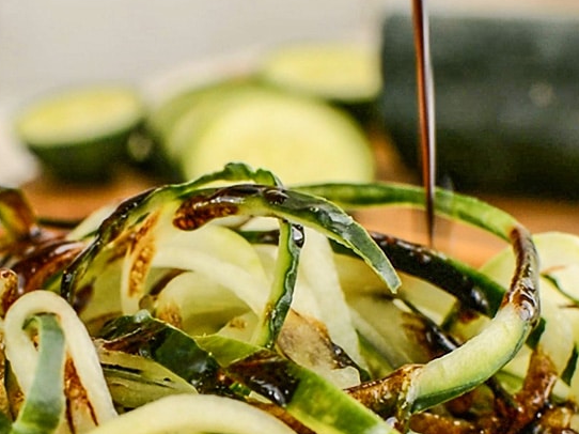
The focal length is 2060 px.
I'd like the distance from the camera to the cut cucumber half @ (277, 139).
A: 21 inches B: 44 inches C: 94 inches
Answer: A: 21 inches
Give an estimate of the overall length of the cut cucumber half @ (277, 139).
A: 12 inches B: 3 inches C: 2 inches D: 6 inches
Answer: C: 2 inches
